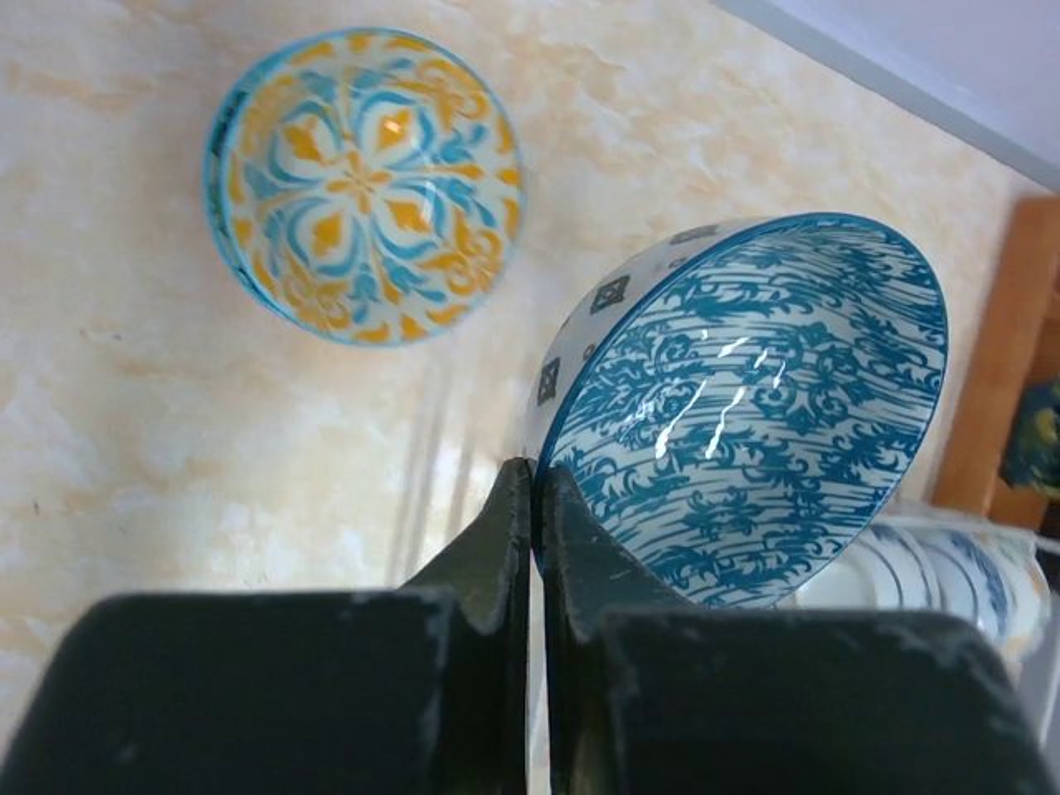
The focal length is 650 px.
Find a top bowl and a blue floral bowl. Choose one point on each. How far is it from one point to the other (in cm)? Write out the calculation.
Top bowl: pixel (373, 173), depth ≈ 28.9 cm
Blue floral bowl: pixel (734, 396), depth ≈ 19.9 cm
Offset across the image ≈ 16.8 cm
Depth offset = 28.9 - 19.9 = 9.0 cm
Total distance = √(offset across the image² + depth offset²) = √(16.8² + 9.0²) = 19.1 cm
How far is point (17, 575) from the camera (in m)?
0.314
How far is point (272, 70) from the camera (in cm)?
22.1
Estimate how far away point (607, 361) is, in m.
0.178
